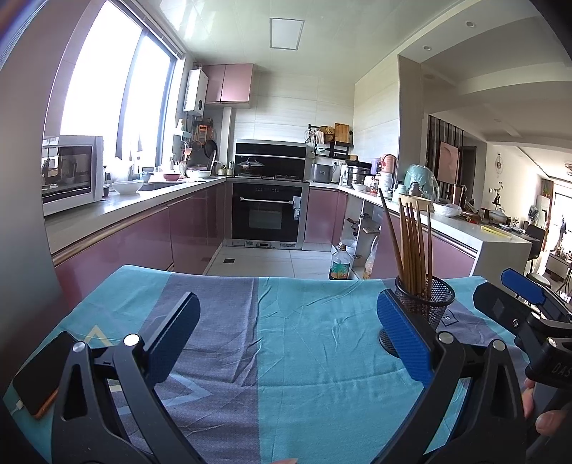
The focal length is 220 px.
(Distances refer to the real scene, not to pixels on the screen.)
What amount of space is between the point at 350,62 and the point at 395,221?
1975 mm

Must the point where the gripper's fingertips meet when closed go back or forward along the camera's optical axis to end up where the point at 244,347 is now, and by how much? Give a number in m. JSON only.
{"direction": "forward", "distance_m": 0.139}

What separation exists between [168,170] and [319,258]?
6.175 ft

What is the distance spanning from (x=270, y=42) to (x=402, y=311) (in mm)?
2507

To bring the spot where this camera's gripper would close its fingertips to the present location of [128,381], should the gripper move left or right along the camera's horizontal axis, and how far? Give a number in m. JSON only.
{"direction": "left", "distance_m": 0.048}

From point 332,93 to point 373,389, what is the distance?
3.162 meters

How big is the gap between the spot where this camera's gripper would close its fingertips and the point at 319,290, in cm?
31.6

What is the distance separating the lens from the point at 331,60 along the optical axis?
1.929m

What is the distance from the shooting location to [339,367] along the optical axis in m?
0.245

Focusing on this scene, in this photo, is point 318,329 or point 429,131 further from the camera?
point 429,131

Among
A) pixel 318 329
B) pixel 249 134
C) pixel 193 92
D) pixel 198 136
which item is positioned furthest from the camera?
pixel 249 134

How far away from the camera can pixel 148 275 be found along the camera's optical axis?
39.2cm

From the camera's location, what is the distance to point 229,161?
2.685m

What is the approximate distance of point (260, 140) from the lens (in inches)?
102.18

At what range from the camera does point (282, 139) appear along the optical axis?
8.844ft

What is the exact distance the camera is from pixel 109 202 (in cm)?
63.7

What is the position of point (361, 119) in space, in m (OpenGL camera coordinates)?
(0.913, 1.380, -2.373)

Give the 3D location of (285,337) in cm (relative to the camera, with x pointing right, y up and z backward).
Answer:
(-0.5, -15.8, -29.8)

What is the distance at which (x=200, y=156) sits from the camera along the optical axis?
2469mm

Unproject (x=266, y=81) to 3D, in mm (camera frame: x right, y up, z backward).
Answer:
(-295, 1991, -2431)

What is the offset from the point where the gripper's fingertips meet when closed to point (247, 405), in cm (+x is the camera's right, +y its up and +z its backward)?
(-4.3, -15.4, -4.7)

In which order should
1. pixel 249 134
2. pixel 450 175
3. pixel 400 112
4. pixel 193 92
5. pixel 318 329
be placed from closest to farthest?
1. pixel 318 329
2. pixel 400 112
3. pixel 193 92
4. pixel 249 134
5. pixel 450 175

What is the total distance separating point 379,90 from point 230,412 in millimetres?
2614

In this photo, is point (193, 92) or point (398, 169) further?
point (193, 92)

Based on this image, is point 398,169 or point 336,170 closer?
point 398,169

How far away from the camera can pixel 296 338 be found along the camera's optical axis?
11.69 inches

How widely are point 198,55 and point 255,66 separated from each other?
0.759 m
